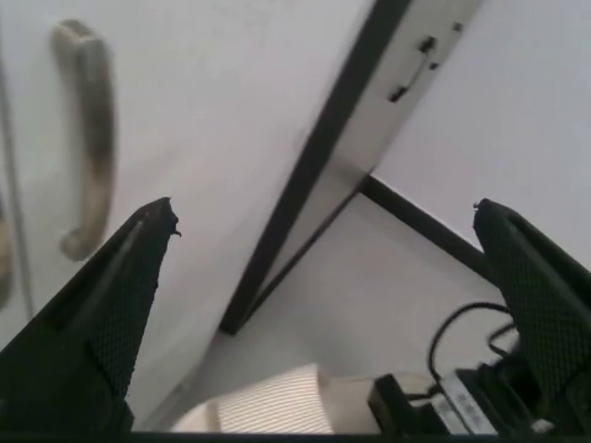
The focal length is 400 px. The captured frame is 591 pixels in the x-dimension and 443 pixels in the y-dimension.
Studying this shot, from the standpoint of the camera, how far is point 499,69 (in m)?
0.921

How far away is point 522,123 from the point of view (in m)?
0.938

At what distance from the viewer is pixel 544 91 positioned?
0.890 meters

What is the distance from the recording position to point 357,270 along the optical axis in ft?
3.549

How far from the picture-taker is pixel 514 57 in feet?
2.961

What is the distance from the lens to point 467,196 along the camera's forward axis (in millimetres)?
1101

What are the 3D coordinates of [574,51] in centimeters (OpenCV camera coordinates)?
(58.3, -35.7, 82.8)

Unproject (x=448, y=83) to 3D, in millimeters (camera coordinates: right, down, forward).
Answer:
(381, -345, 992)

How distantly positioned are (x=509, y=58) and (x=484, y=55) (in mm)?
54

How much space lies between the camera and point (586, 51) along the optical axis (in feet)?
2.680

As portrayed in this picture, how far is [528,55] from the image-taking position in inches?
34.85

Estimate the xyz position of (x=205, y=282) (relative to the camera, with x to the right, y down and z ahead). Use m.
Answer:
(-0.102, 0.069, 0.448)

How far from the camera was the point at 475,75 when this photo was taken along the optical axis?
949 millimetres
